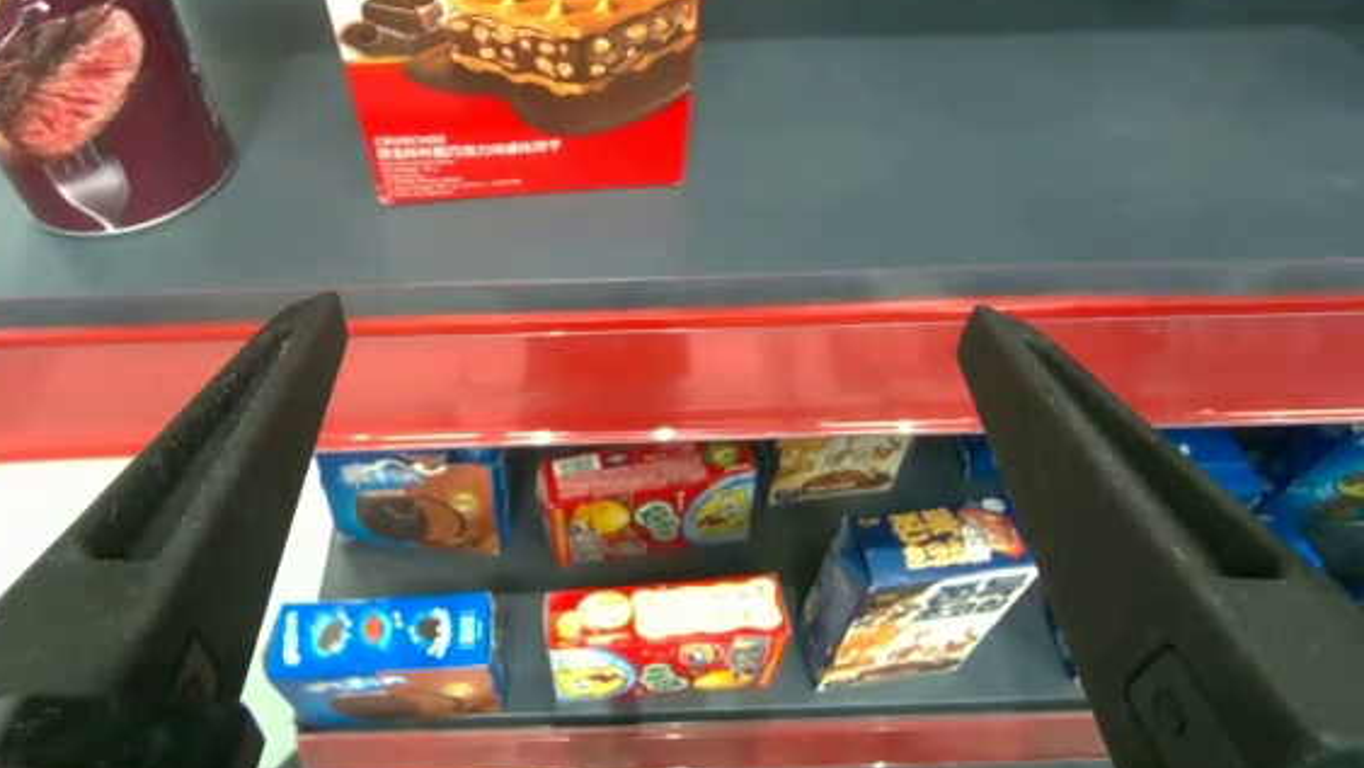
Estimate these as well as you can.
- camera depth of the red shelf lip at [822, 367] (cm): 22.9
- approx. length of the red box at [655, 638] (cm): 14.4
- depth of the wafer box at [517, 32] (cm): 21.1
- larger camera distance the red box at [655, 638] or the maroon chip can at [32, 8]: red box
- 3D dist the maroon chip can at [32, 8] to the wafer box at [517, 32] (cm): 12.1
